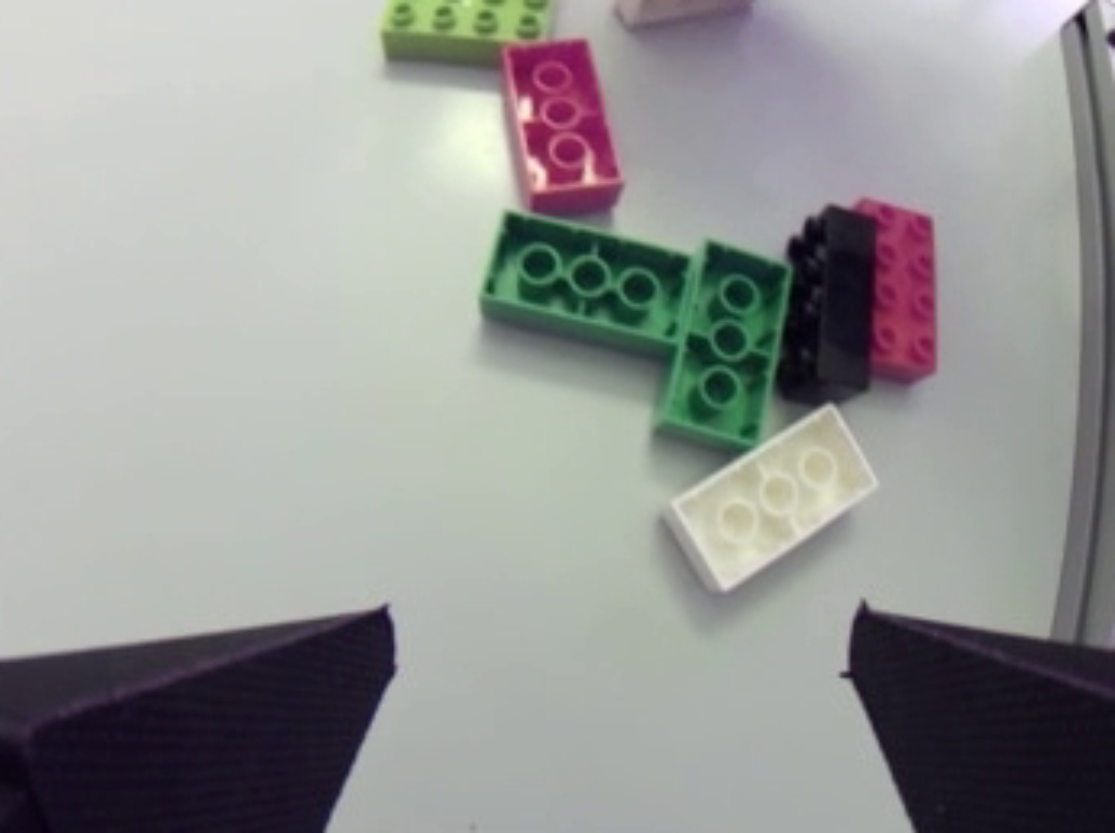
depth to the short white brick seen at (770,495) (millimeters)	226
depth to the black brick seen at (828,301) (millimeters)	226
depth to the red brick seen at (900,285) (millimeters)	245
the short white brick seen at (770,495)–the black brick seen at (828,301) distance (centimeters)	6.5
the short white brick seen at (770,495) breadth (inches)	1.3
